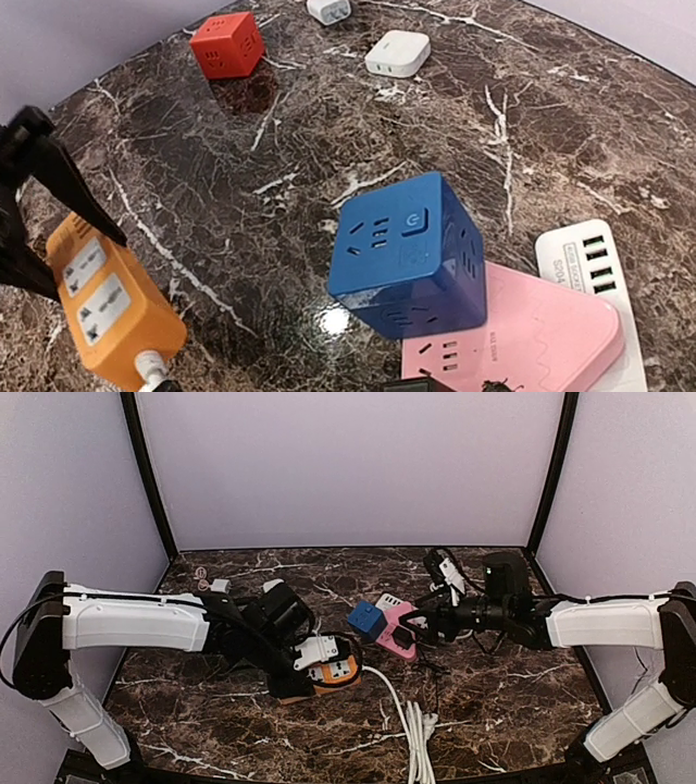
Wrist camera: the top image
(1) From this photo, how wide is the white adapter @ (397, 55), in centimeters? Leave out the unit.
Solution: 6.0
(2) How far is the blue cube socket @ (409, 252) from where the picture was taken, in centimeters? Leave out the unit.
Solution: 19.1
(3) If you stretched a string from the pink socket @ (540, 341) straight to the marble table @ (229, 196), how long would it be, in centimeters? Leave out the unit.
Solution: 27.6
